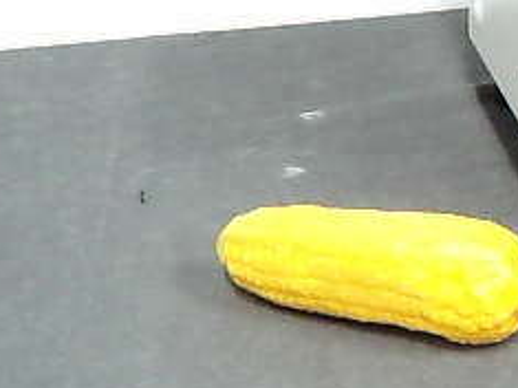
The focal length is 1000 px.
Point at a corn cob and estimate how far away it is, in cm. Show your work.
Pixel: (378, 272)
Opposite edges: (370, 322), (388, 213)
Span in the image = √((388 - 370)² + (322 - 213)²) = 110 px
True span ≈ 4.1 cm
Depth = focal length × true span / span in the image = 1000 × 4.1 / 110 = 37.3 cm
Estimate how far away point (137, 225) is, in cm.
46.8
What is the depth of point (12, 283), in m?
0.43
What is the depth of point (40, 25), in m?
0.70
